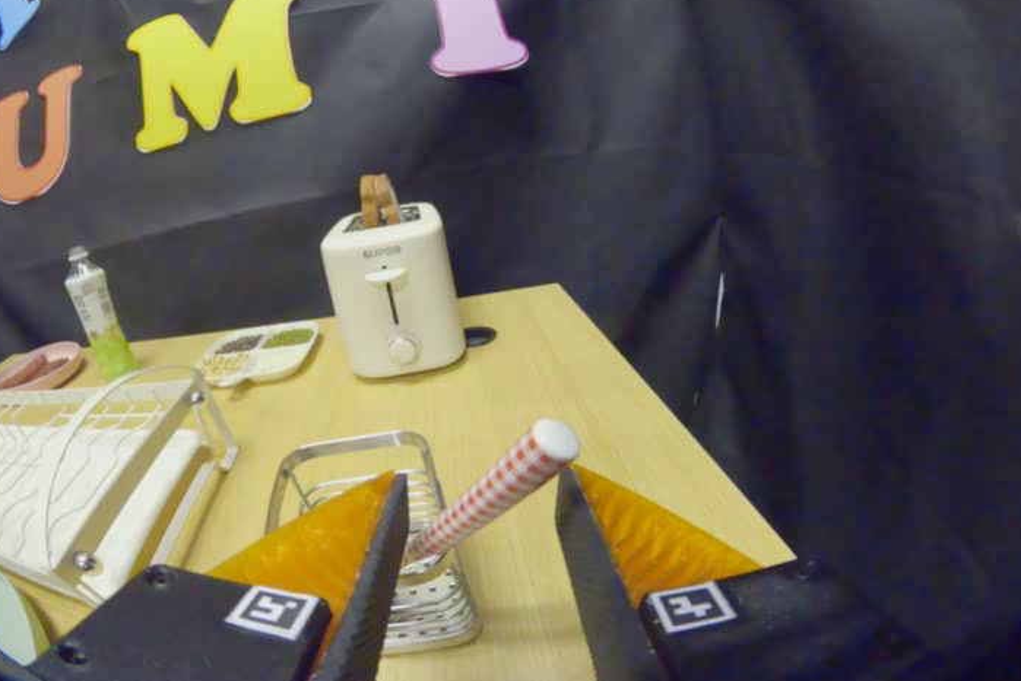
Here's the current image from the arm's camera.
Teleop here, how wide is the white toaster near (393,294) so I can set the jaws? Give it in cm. 11.5 centimetres
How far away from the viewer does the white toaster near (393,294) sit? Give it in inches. 16.7 inches
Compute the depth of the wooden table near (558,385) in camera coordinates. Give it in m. 0.395 metres
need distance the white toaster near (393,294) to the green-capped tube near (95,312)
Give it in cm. 42.2 centimetres
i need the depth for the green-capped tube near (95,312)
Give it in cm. 45.2 centimetres
